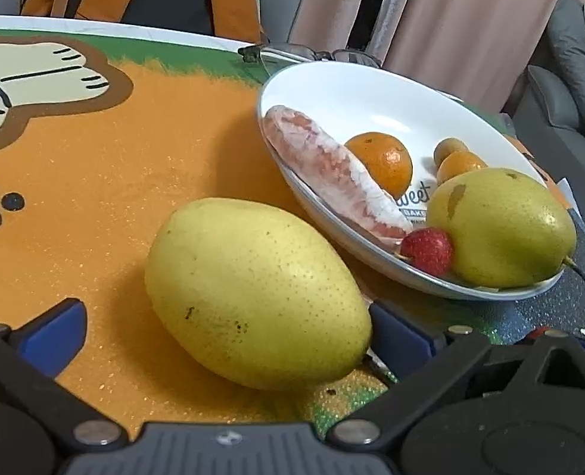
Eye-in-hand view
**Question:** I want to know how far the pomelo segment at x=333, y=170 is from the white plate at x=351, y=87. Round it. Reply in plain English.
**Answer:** approx 14 cm

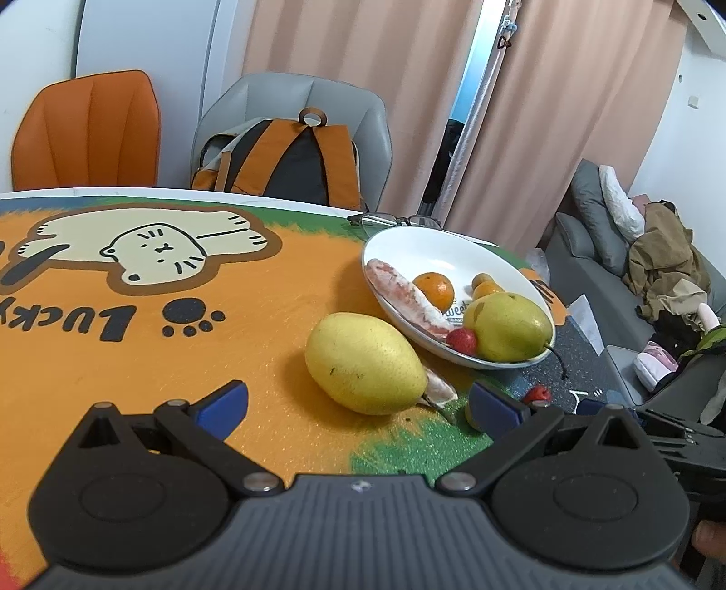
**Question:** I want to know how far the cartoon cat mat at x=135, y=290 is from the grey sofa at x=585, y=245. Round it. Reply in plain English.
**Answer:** approx 205 cm

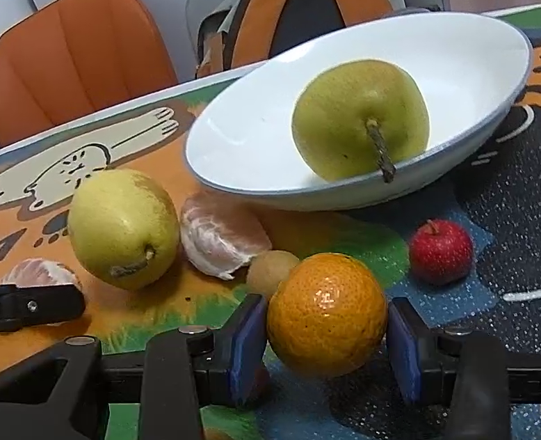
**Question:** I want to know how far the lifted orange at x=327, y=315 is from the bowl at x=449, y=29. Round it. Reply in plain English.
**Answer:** approx 26 cm

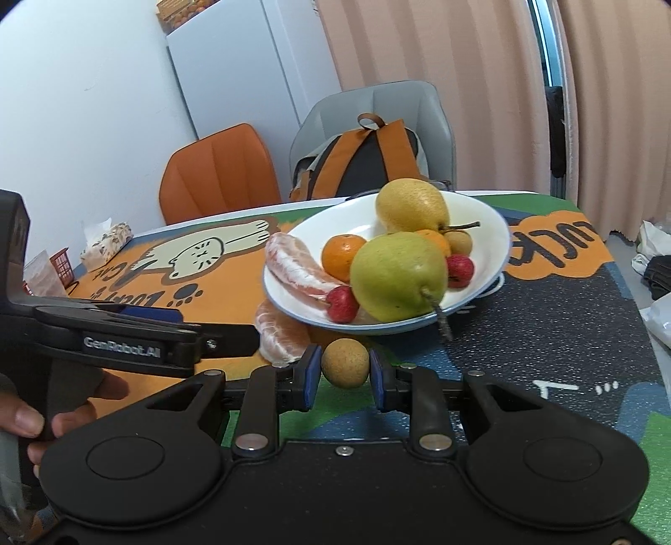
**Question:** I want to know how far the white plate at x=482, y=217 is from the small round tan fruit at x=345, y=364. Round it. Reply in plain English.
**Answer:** approx 19 cm

